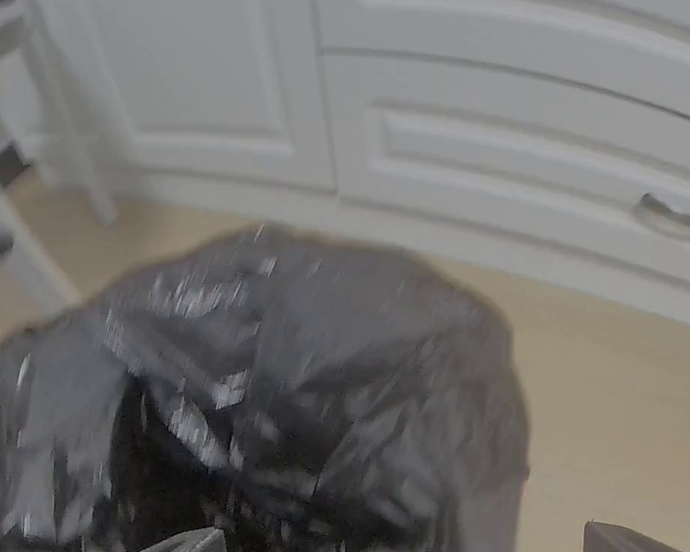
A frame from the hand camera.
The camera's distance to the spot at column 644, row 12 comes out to 23 centimeters.
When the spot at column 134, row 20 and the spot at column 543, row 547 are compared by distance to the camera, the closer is the spot at column 543, row 547.
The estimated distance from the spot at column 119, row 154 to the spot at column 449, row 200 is 55 centimeters.
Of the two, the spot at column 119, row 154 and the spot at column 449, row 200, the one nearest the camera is the spot at column 449, row 200.
